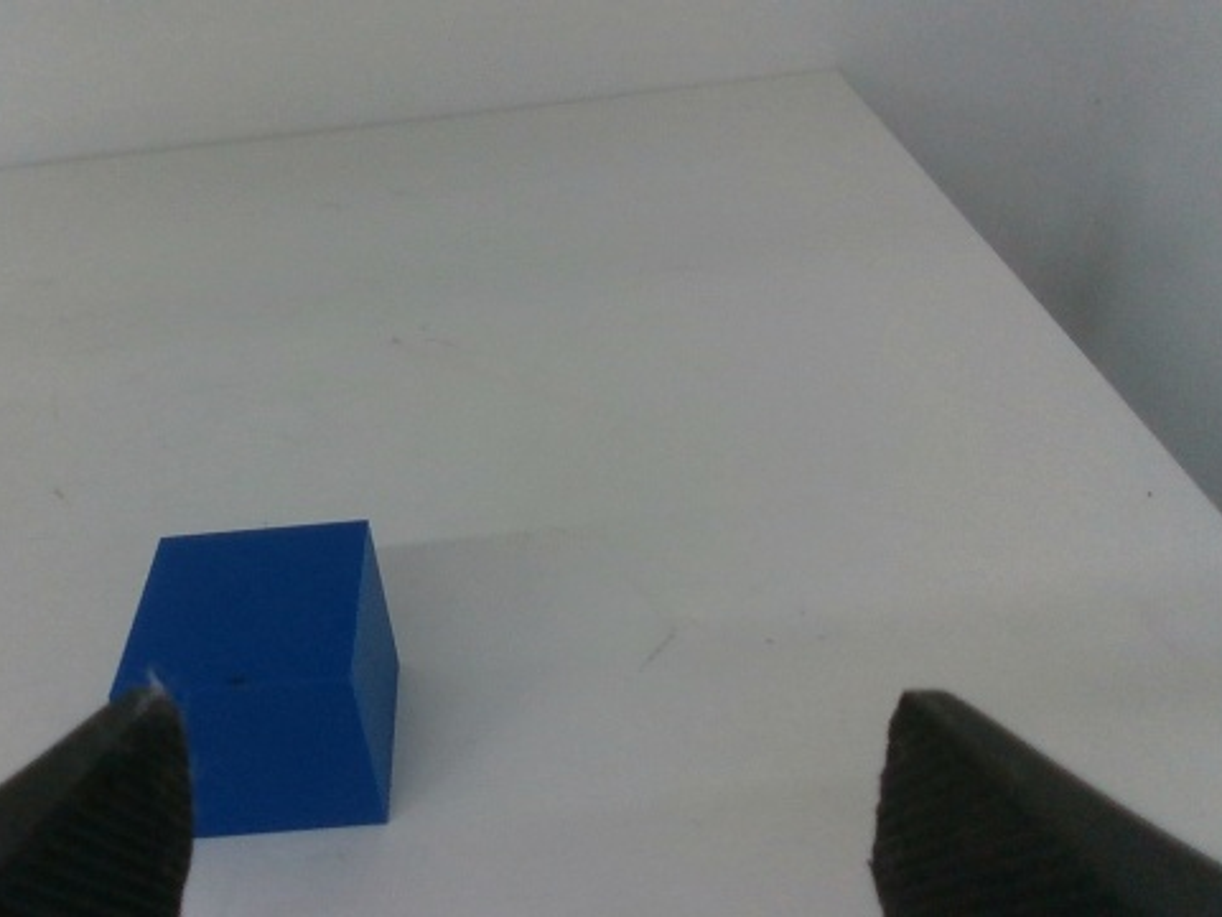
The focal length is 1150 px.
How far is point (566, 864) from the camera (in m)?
0.258
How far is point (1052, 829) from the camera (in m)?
0.088
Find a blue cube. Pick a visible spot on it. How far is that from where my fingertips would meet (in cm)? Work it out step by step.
Where the fingertips would meet: at (539, 763), depth ≈ 11.9 cm
Blue cube: at (260, 676), depth ≈ 24.2 cm
Ahead = object depth - fingertip depth = 24.2 - 11.9 = 12.3 cm
Right of the fingertips ≈ -5.2 cm
Down from the fingertips ≈ 1.5 cm
Total distance = sqrt(ahead^2 + right^2 + down^2) = sqrt(12.3^2 + (-5.2)^2 + 1.5^2) = 13.4 cm
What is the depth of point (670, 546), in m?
0.335
